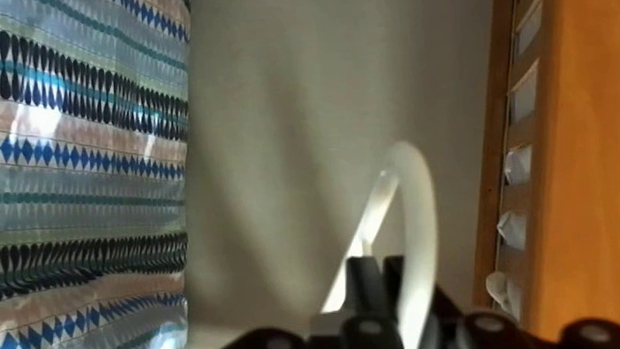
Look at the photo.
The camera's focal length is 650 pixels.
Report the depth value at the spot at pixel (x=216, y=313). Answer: The camera is 166.0 cm from the spot at pixel (x=216, y=313).
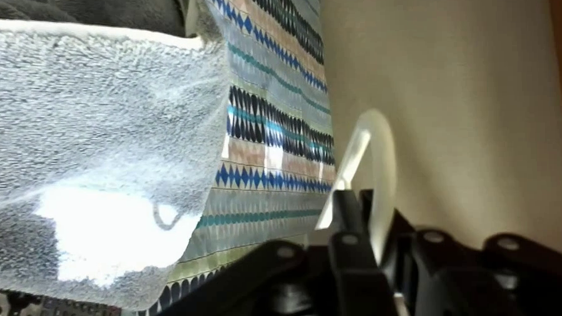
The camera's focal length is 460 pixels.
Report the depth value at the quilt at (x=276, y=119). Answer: The camera is 97.9 cm from the quilt at (x=276, y=119).
